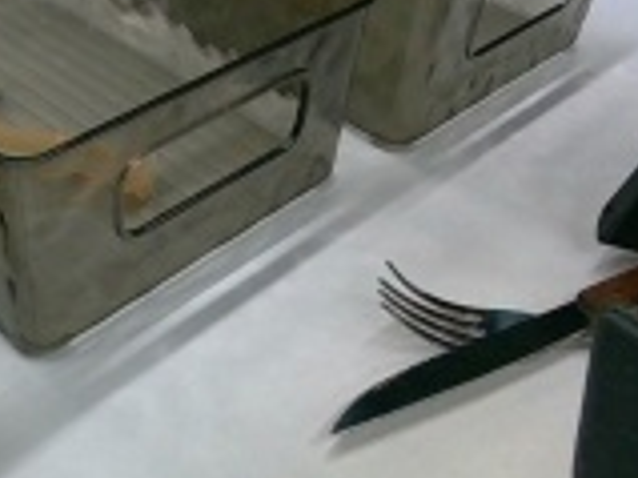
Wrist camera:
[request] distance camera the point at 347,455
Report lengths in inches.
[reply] 9.9 inches.
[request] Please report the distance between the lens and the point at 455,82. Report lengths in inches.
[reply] 14.7 inches.
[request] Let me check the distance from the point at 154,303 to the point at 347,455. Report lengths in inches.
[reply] 3.2 inches.
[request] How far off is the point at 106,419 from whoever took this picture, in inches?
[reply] 9.8 inches.
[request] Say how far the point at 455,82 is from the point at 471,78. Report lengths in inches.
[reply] 0.6 inches.
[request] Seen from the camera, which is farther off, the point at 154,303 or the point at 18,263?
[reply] The point at 154,303.
